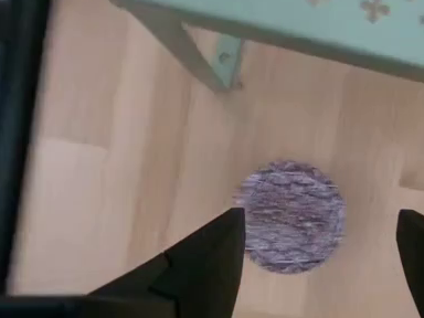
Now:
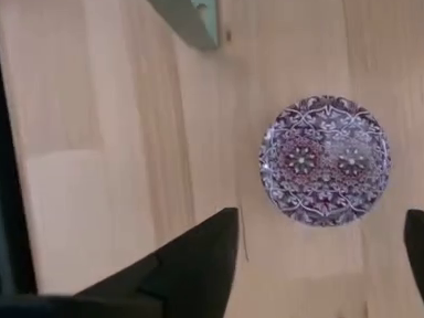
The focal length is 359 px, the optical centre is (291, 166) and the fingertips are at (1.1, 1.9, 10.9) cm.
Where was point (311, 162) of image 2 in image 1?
[274, 214]
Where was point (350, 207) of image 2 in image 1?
[296, 261]
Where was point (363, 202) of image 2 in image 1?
[309, 261]
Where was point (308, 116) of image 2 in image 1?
[282, 176]
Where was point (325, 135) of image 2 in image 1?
[292, 195]
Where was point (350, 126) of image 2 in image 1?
[315, 194]
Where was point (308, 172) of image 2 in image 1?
[269, 223]
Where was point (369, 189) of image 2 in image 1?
[317, 251]
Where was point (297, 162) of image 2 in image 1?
[262, 212]
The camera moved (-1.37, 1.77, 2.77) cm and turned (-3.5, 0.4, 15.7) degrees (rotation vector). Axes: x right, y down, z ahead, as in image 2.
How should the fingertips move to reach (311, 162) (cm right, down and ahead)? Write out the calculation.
In image 1: (274, 214)
Lens distortion: small
With the camera's turn undone = (274, 214) rotated by (3.5, -0.4, -15.7) degrees = (282, 195)
Disparity in y = 195 - 162 = 33 px
Pixels from centre = 195 - 166 = 29 px
Depth = (focal length * move down - pixels from centre * move ahead) / disparity = (359 * 1.77 - 29 * 2.77) / 33 = (635.43 - 80.33) / 33 = 555.1 / 33 = 16.8 cm
Right of the camera = (x - centre x) * depth / focal length = (311 - 291) * 16.8 / 359 = 0.9 cm
Down from the camera = (y - centre y) * depth / focal length = (162 - 166) * 16.8 / 359 = -0.2 cm
From the fingertips = (right, down, depth) - fingertips = (0.9, -0.2, 16.8) - (1.1, 1.9, 10.9) = (-0.2, -2.1, 5.9) cm
Is that point where the fingertips would close? no
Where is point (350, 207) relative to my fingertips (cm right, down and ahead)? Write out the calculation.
In image 1: (296, 261)
Lens distortion: small
With the camera's turn undone = (296, 261) rotated by (3.5, -0.4, -15.7) degrees = (316, 234)
Disparity in x = 316 - 350 = -34 px
Pixels from centre = 316 - 291 = 25 px
Depth = (focal length * move right - pixels from centre * move ahead) / disparity = (359 * (-1.37) - 25 * 2.77) / (-34) = (-491.83 - 69.25) / (-34) = -561.08 / (-34) = 16.5 cm
Right of the camera = (x - centre x) * depth / focal length = (350 - 291) * 16.5 / 359 = 2.7 cm
Down from the camera = (y - centre y) * depth / focal length = (207 - 166) * 16.5 / 359 = 1.9 cm
From the fingertips = (right, down, depth) - fingertips = (2.7, 1.9, 16.5) - (1.1, 1.9, 10.9) = (1.6, 0.0, 5.6) cm
Is that point where the fingertips would close? no
